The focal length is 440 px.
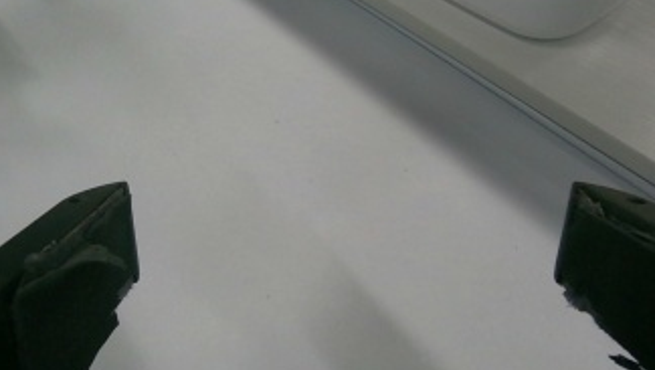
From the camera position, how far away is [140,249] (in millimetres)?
169

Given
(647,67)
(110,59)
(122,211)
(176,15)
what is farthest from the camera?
(176,15)

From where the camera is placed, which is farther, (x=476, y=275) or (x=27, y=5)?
(x=27, y=5)

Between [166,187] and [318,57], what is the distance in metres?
0.104

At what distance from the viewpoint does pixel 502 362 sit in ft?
0.491

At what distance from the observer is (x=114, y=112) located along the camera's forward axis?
208 mm

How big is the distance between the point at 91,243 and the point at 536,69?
19.8cm

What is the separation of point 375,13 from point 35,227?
0.220m

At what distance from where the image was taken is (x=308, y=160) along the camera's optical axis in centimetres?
19.4

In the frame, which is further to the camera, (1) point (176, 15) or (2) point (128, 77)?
(1) point (176, 15)

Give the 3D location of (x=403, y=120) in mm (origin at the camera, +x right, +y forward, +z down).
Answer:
(35, 208, -31)

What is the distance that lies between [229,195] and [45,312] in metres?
0.125

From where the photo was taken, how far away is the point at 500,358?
150 millimetres

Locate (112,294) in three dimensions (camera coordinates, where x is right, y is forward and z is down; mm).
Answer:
(-37, 74, 19)

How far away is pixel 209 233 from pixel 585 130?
16.1 cm

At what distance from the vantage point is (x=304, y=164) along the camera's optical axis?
0.193 metres

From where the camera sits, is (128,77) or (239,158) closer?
(239,158)

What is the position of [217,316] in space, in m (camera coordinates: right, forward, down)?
(-0.039, 0.156, 0.047)

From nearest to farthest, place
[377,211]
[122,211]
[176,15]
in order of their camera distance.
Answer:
[122,211], [377,211], [176,15]

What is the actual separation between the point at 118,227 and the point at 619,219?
9.1 cm

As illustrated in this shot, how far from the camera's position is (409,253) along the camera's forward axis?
17.1 centimetres

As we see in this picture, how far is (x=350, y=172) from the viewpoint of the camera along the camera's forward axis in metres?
0.191

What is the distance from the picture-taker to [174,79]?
22.1 cm
